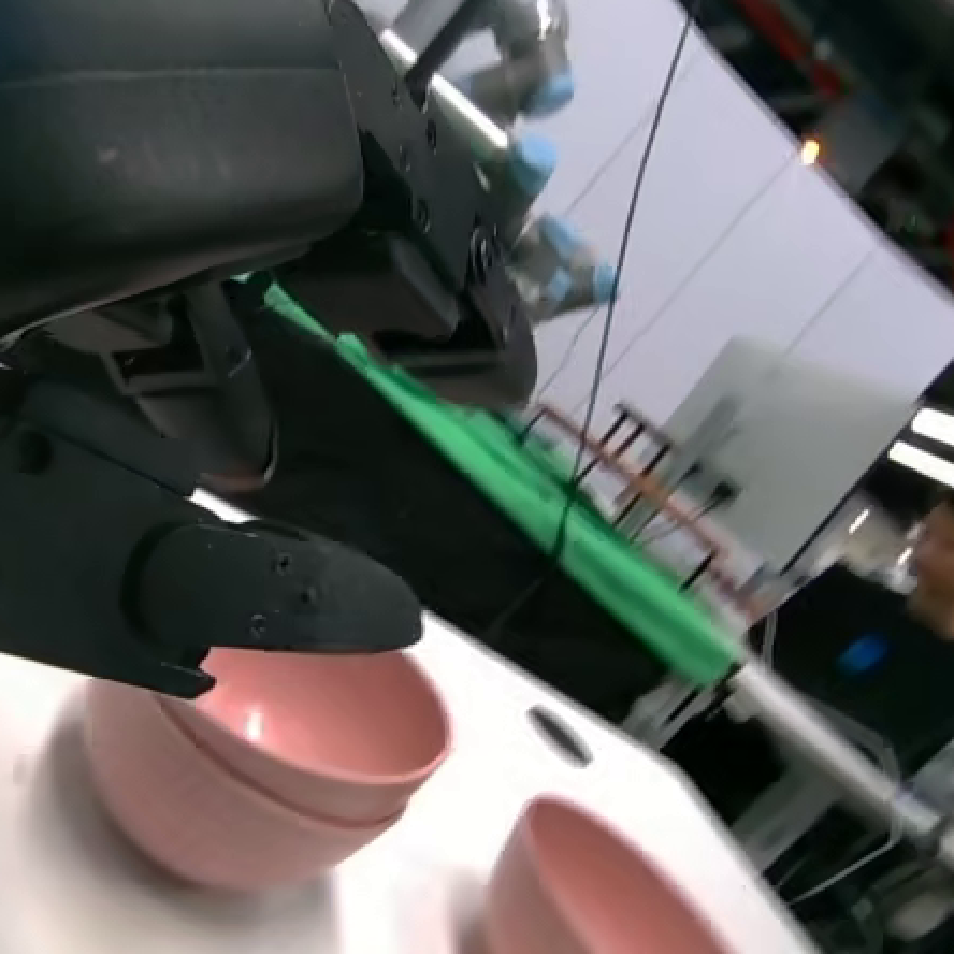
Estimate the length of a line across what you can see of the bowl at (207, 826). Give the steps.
Real size ≈ 8.3 cm
Edges: (87, 747), (330, 867)
Size in pixels = √((330 - 87)² + (867 - 747)²) = 271 px
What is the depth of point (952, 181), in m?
2.965
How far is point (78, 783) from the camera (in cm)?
28.2
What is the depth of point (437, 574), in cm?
107.4
